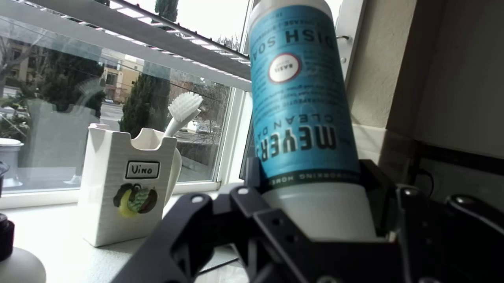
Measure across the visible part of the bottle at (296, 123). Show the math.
Physical span ≈ 5.3 cm
Opposite edges: (254, 132), (349, 113)
Apparent span = √((349 - 254)² + (132 - 113)²) = 97 px
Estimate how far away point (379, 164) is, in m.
0.642
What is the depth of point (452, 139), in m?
0.797
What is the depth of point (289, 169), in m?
0.137
